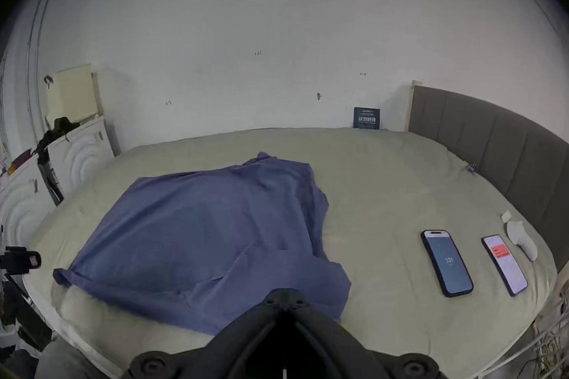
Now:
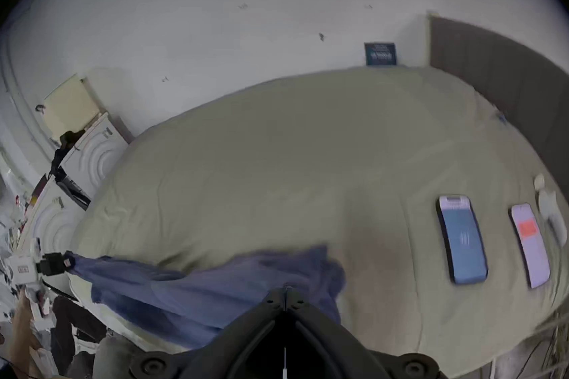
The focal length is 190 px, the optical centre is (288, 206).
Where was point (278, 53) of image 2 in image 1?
[277, 104]
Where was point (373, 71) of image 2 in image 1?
[360, 131]
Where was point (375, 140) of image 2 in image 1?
[364, 184]
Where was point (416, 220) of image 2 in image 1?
[405, 246]
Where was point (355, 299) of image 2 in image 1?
[362, 312]
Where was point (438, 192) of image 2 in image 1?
[422, 226]
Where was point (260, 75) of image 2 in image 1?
[256, 121]
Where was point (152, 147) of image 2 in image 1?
[141, 163]
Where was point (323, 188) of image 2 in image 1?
[321, 217]
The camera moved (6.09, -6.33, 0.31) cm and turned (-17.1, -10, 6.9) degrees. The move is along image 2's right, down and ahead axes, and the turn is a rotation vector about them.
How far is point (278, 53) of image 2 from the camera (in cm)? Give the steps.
Same point in image 1: (277, 104)
Lens distortion: too large to triangulate
Depth ≈ 81.1 cm
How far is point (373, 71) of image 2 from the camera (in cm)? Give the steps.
Same point in image 1: (360, 131)
Lens distortion: too large to triangulate
Depth ≈ 68.8 cm
